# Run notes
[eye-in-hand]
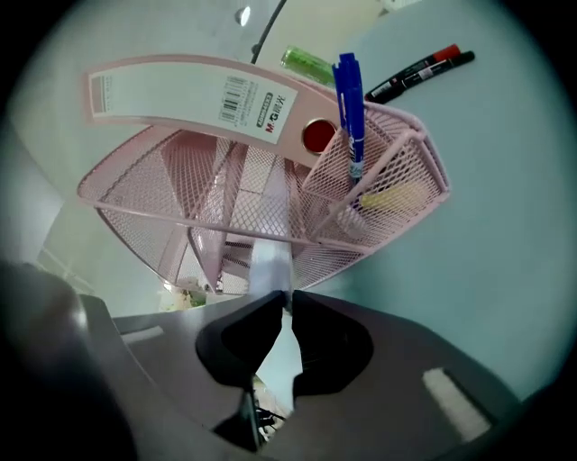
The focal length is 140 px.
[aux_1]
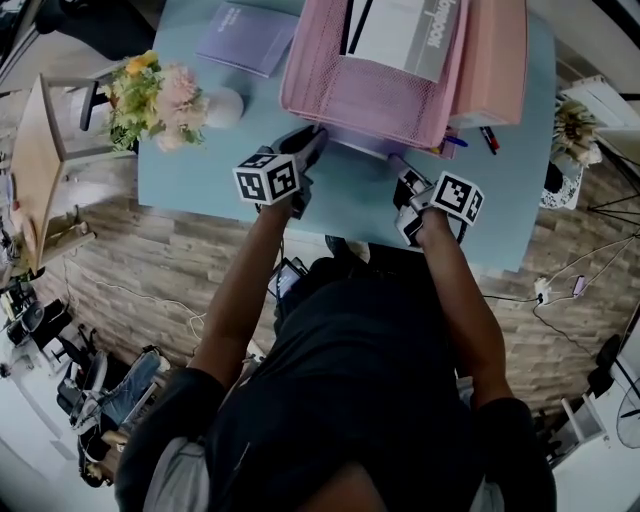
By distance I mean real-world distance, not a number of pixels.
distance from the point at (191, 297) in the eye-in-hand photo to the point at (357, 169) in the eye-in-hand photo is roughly 46.6 cm
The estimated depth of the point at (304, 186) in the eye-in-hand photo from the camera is 12.7 cm.
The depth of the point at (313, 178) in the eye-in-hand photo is 12.0 cm.
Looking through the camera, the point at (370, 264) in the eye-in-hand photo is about 12.9 cm away.
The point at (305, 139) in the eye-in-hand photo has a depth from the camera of 9.7 cm.
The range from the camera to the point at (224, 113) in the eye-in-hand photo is 7.5 cm.
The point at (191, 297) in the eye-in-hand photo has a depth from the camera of 30.8 cm.
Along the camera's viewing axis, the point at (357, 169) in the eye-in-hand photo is 9.5 cm out.
